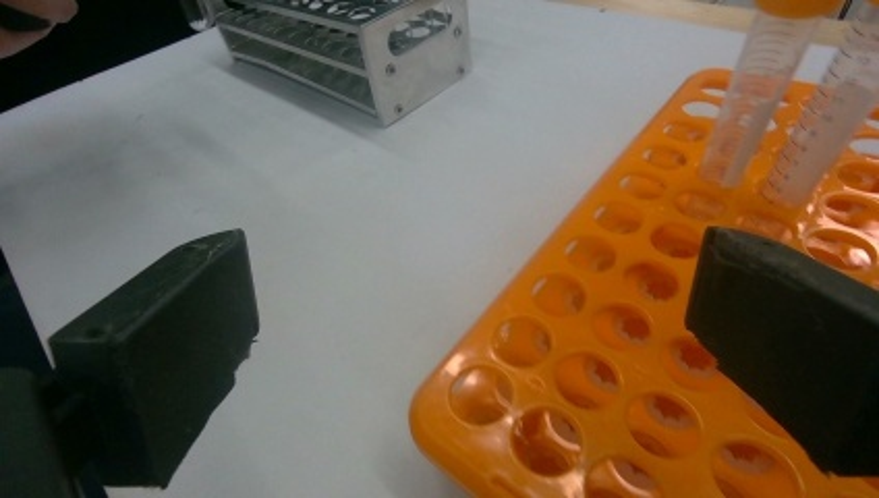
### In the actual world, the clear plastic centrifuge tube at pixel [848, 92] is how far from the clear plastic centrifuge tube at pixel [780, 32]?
Best guess: 3.1 cm.

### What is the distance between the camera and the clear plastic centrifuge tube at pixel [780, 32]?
Approximately 12.7 cm.

